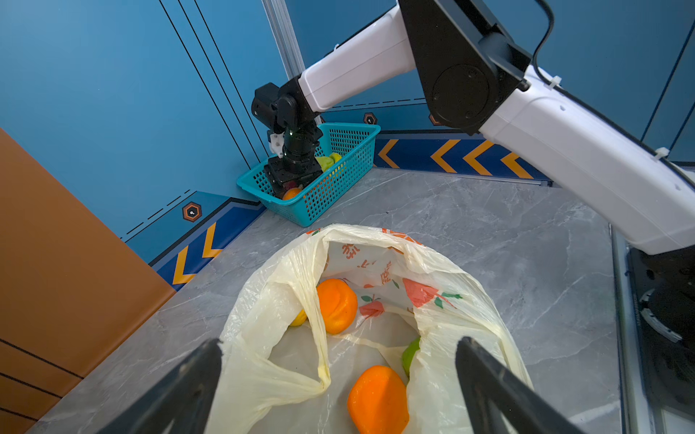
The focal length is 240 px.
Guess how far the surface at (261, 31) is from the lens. around 65.8 centimeters
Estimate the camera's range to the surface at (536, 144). around 22.9 centimeters
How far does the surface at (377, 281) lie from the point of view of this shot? around 34.5 centimeters
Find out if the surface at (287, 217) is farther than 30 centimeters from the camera yes
